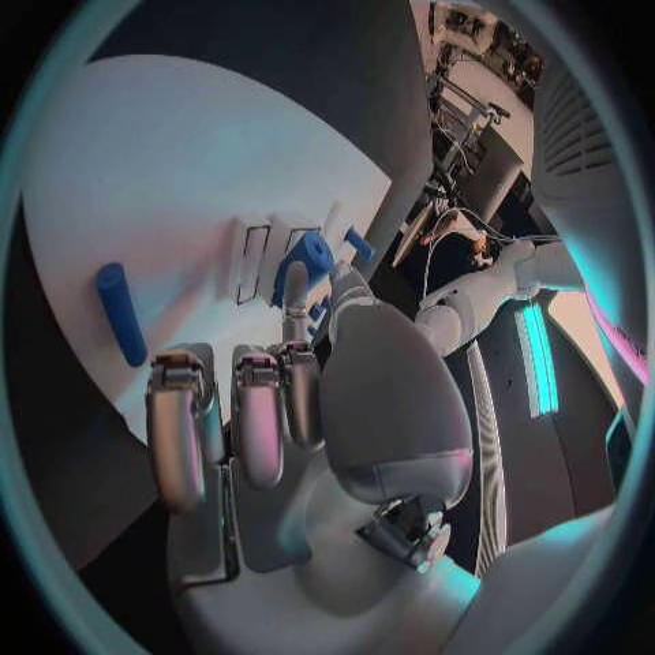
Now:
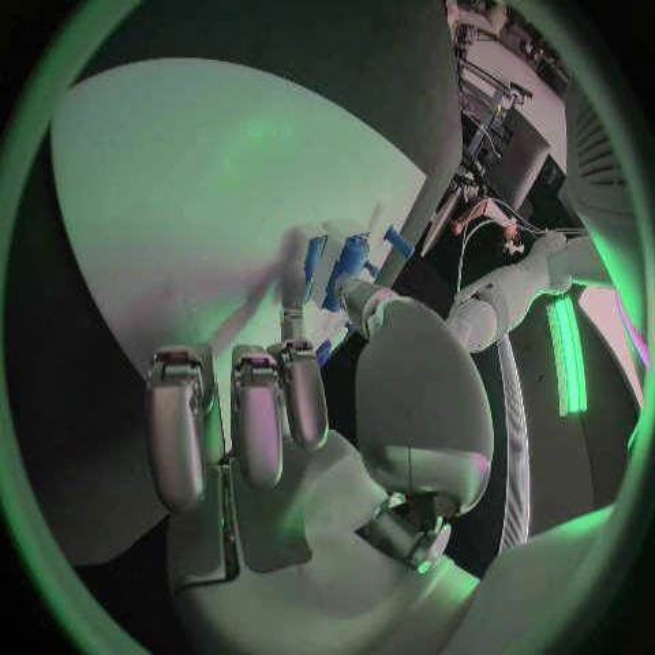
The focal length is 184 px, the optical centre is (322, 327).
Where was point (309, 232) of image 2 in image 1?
[249, 223]
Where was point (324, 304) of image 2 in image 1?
[273, 301]
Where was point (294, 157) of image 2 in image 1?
[232, 144]
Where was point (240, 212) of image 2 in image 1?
[175, 198]
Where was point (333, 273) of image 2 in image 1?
[280, 268]
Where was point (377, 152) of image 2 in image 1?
[331, 146]
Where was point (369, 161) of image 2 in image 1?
[321, 155]
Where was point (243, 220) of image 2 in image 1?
[178, 206]
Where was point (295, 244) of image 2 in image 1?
[237, 236]
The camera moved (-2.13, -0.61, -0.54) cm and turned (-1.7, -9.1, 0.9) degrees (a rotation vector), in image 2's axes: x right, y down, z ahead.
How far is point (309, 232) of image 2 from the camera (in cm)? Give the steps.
In image 1: (249, 223)
Lens distortion: too large to triangulate
Depth by eye ≈ 11.5 cm
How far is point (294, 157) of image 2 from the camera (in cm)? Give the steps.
In image 1: (232, 144)
Lens distortion: too large to triangulate
Depth by eye ≈ 8.0 cm
